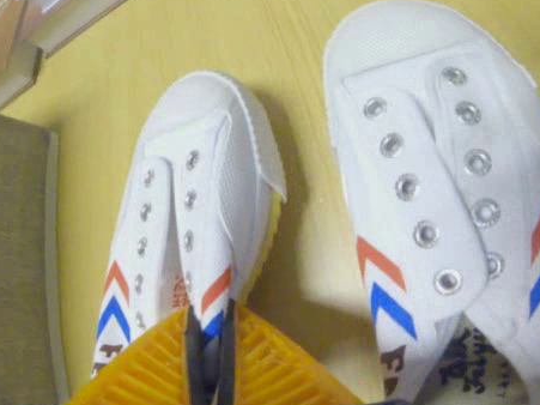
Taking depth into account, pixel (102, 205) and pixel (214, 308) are 0.185m apart.
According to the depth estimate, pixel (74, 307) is 0.270m from the camera.
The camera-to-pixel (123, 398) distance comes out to 0.085m.
